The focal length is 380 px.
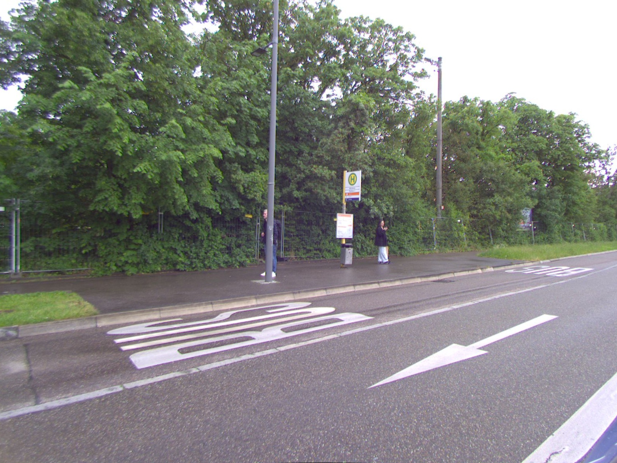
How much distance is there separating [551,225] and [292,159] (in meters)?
27.3

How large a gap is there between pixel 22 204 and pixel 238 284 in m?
6.01

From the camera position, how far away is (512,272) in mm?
13944

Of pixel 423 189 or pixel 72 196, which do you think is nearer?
pixel 72 196

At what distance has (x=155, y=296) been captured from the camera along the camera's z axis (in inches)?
312

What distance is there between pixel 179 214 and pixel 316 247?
6.33 metres

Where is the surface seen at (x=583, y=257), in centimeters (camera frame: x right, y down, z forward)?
(1530, 138, 2069)

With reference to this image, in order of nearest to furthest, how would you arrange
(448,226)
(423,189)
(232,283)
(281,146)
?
(232,283), (281,146), (448,226), (423,189)

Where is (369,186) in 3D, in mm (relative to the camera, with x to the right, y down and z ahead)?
(2765, -1939, 17158)

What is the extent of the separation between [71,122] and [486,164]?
2487 centimetres

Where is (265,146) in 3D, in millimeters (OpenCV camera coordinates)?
(-1734, -3310, 15575)

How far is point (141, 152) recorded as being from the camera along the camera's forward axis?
986cm

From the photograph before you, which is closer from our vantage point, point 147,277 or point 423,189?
point 147,277

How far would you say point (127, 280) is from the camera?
10053 millimetres

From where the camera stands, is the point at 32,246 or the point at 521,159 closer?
the point at 32,246

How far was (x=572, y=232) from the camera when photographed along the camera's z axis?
117ft

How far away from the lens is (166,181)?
1024 centimetres

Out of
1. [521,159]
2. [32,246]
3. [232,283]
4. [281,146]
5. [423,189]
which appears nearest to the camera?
[232,283]

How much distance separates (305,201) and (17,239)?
32.4 ft

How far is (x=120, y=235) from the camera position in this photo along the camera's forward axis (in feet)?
37.1

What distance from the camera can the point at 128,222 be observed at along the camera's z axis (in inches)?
457

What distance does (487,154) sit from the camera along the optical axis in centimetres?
2736

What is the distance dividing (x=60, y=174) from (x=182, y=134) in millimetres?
3049
